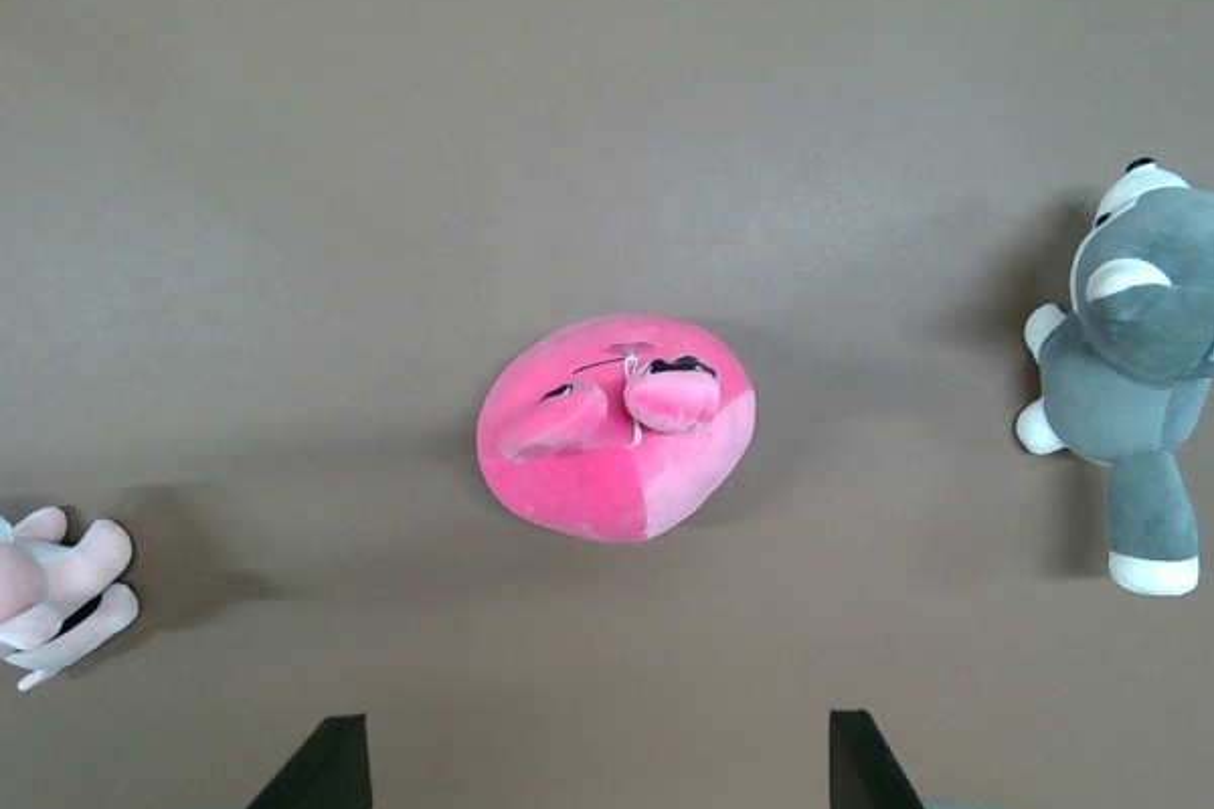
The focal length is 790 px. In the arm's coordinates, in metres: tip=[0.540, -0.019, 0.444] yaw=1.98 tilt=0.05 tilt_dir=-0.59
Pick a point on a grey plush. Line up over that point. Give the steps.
Grey plush: pixel (1156, 348)
Spot straight below the gripper: (652, 468)
Gap right in the image ≈ 0.296 m
Gap up in the image ≈ 0.069 m
Image right, in the arm's axes = (cos(yaw), sin(yaw)) = (cos(1.98), sin(1.98)) = (-0.398, 0.917)
Image up, in the arm's axes = (-sin(yaw), cos(yaw)) = (-0.917, -0.398)
Move = gap right × image right + gap up × image up = 0.296 × (-0.398, 0.917) + 0.069 × (-0.917, -0.398) = (-0.181, 0.244) m
Goal = tip + move = (0.540, -0.019) + (-0.181, 0.244) = (0.359, 0.225) m
Length of the move = √((-0.181)² + 0.244²) = 0.304 m
Already lined up (within 0.02 m)? 0.304 ≥ 0.02, so no
